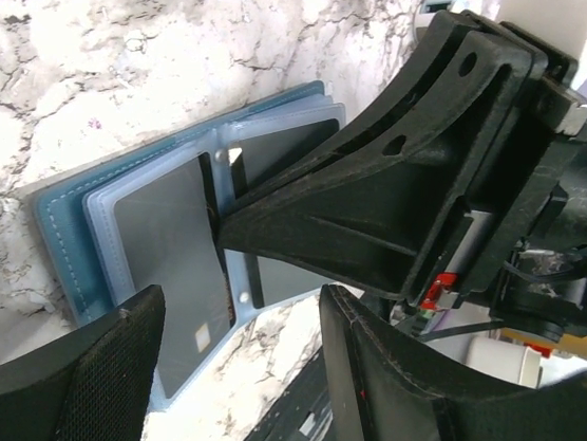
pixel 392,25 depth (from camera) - 30.6 centimeters
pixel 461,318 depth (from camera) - 50.3 centimeters
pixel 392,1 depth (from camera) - 30.1 centimeters
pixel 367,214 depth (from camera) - 18.1 centimeters
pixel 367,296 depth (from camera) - 37.1 centimeters
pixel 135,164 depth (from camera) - 15.6 centimeters
